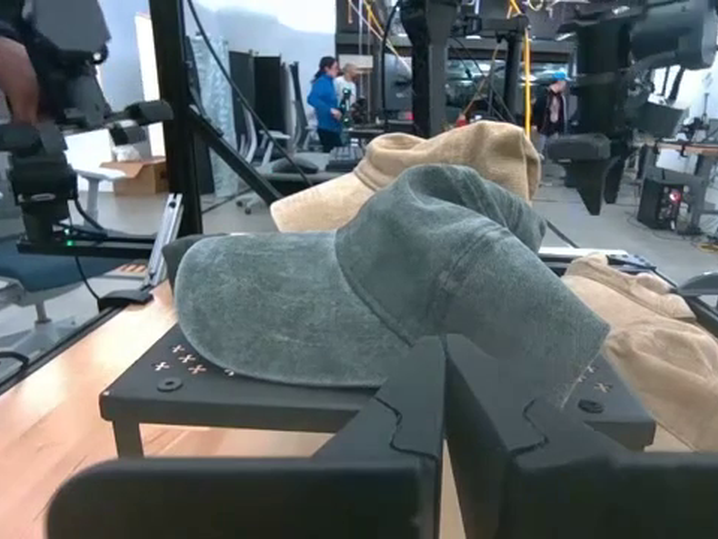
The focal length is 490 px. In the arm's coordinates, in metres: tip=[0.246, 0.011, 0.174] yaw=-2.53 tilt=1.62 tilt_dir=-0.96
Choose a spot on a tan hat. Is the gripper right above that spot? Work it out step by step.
Tan hat: at (489, 147)
Where the gripper would land: below the image
Error right in the image ≈ 0.046 m
Error up in the image ≈ 0.218 m
Image right, in the arm's axes = (cos(yaw), sin(yaw)) = (cos(-2.53), sin(-2.53)) = (-0.819, -0.574)
Image up, in the arm's axes = (-sin(yaw), cos(yaw)) = (0.574, -0.819)
Move = error right × image right + error up × image up = 0.046 × (-0.819, -0.574) + 0.218 × (0.574, -0.819) = (0.087, -0.205) m
New position = tip + move = (0.246, 0.011) + (0.087, -0.205) = (0.333, -0.194) m
Length of the move = √(0.087² + (-0.205)²) = 0.223 m
Lined up (within 0.02 m)? 0.223 ≥ 0.02, so no
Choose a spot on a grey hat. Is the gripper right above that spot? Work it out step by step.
Grey hat: at (307, 306)
Where the gripper would land: below the image
Error right in the image ≈ -0.049 m
Error up in the image ≈ 0.100 m
Image right, in the arm's axes = (cos(yaw), sin(yaw)) = (cos(-2.53), sin(-2.53)) = (-0.819, -0.574)
Image up, in the arm's axes = (-sin(yaw), cos(yaw)) = (0.574, -0.819)
Move = error right × image right + error up × image up = -0.049 × (-0.819, -0.574) + 0.100 × (0.574, -0.819) = (0.098, -0.054) m
New position = tip + move = (0.246, 0.011) + (0.098, -0.054) = (0.344, -0.043) m
Length of the move = √(0.098² + (-0.054)²) = 0.112 m
Lined up (within 0.02 m)? 0.112 ≥ 0.02, so no
